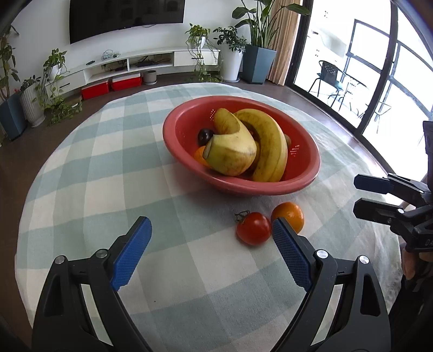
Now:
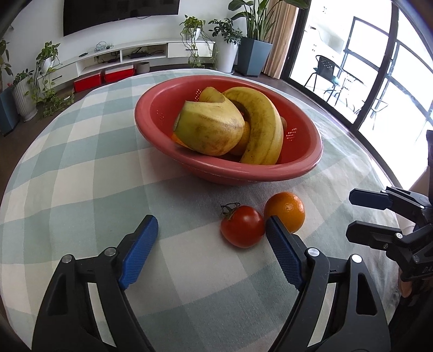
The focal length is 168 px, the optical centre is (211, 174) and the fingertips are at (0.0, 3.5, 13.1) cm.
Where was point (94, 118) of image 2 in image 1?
[115, 133]
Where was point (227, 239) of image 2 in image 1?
[241, 238]
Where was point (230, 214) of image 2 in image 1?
[243, 219]
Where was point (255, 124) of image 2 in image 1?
[264, 145]
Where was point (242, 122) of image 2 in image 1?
[255, 148]
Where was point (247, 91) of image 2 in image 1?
[257, 114]
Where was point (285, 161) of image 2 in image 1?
[289, 177]
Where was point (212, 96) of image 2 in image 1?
[227, 120]
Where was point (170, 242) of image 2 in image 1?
[196, 244]
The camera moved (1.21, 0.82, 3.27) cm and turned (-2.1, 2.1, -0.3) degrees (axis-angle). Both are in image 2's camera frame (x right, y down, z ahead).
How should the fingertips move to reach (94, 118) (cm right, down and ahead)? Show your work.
Same point in image 1: (115, 133)
Lens distortion: too large to triangulate
Depth ≈ 21.0 cm
Right of the camera ≈ -18.7 cm
Down from the camera ≈ -8.9 cm
From the fingertips = (right, down, depth) - fingertips = (-18.7, -8.9, 21.0) - (0.0, 3.5, 13.1) = (-18.7, -12.4, 7.9) cm
Between the fingers? no
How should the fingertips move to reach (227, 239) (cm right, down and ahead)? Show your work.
Same point in image 1: (241, 238)
Lens distortion: small
Corrected for the turn = (241, 238) rotated by (2.1, -2.1, 0.3) degrees = (234, 231)
Parallax in y = 231 - 239 = -8 px, too small to triangulate
Depth ≈ 11.9 cm
Right of the camera ≈ 1.2 cm
Down from the camera ≈ 4.9 cm
From the fingertips = (right, down, depth) - fingertips = (1.2, 4.9, 11.9) - (0.0, 3.5, 13.1) = (1.2, 1.4, -1.2) cm
Between the fingers? maybe
